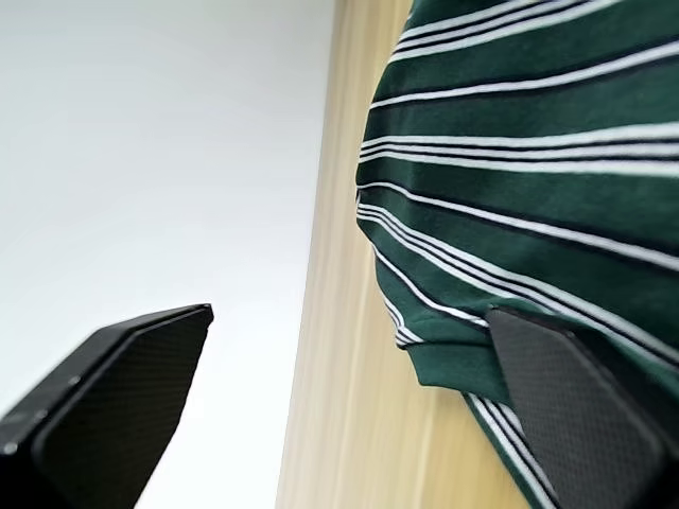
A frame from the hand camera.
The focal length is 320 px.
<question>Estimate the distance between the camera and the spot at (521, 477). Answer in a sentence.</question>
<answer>The depth of the spot at (521, 477) is 11.0 cm.</answer>
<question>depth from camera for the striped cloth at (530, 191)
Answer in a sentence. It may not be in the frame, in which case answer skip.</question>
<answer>Looking through the camera, the striped cloth at (530, 191) is about 11.2 cm away.</answer>
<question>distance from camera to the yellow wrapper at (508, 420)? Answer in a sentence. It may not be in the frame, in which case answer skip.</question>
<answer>skip</answer>
